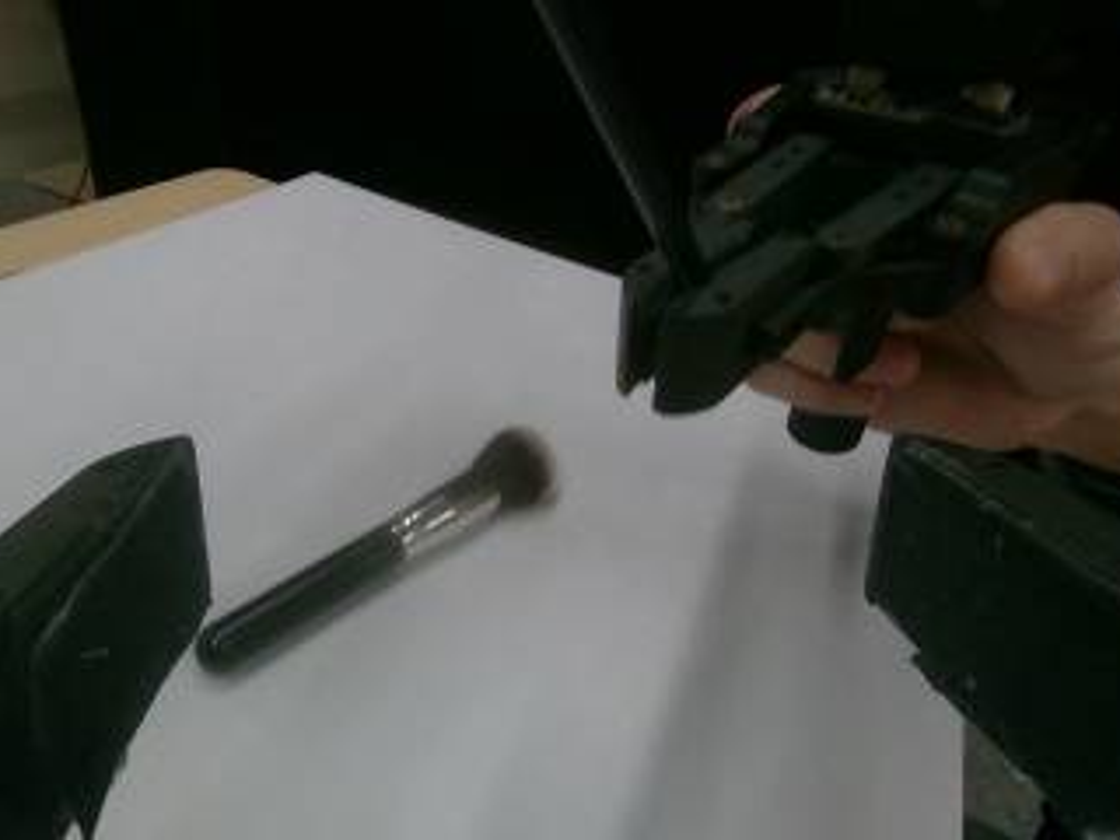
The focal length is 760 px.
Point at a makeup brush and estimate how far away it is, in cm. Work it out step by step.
Pixel: (386, 547)
Opposite edges: (211, 671), (540, 452)
Apparent span = sqrt((540 - 211)^2 + (671 - 452)^2) = 395 px
True span: about 15.1 cm
Depth = focal length * true span / apparent span = 760 * 15.1 / 395 = 29.1 cm
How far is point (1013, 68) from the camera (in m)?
0.168
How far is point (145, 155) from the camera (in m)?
1.339
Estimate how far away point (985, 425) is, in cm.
23.3
